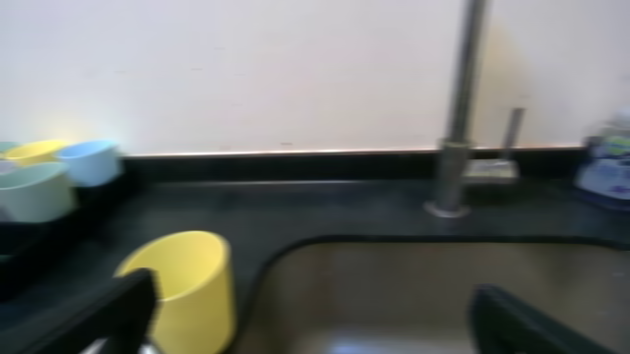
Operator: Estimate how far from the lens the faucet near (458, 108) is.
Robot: 38.7 centimetres.
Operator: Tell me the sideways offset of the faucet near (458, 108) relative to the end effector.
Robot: 16.8 centimetres to the right.
